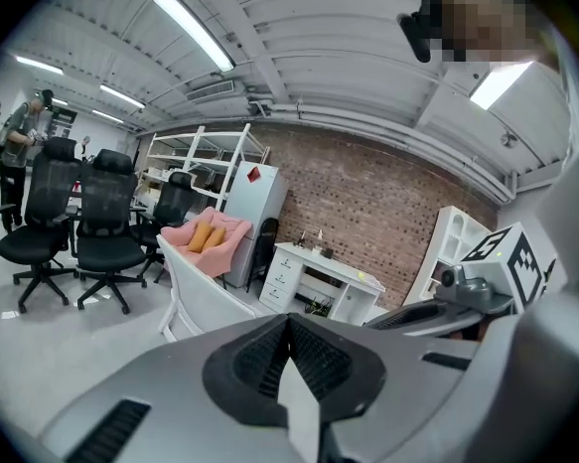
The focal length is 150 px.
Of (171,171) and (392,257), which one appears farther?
(171,171)

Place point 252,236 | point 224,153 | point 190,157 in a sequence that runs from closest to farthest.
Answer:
point 252,236 → point 190,157 → point 224,153

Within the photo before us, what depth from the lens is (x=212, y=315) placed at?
1.221 ft

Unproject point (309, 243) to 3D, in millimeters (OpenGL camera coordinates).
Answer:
(275, -171, -2055)

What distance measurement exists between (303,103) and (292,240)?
2237mm

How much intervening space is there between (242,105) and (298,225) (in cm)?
223.0

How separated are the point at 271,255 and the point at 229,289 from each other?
739mm

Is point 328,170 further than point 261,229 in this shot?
Yes

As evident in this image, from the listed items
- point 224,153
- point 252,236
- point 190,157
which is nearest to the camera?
point 252,236

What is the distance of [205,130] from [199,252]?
309.6 cm

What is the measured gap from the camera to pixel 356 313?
1.58m

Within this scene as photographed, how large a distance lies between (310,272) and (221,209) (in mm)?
1539

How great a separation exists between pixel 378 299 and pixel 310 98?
3110 millimetres

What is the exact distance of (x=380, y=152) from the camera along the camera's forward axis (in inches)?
70.55

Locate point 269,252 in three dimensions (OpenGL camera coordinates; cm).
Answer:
(-27.2, -29.4, -203.4)

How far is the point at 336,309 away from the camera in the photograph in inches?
54.88

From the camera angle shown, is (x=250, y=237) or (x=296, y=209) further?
(x=296, y=209)

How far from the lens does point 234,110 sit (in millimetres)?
2229

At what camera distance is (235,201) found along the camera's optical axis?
1.70 metres

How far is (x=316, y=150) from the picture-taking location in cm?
206.7

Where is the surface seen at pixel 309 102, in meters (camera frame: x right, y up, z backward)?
(0.330, 2.067, -1.986)

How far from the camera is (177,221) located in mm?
1500

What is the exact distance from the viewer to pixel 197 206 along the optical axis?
101.89 inches
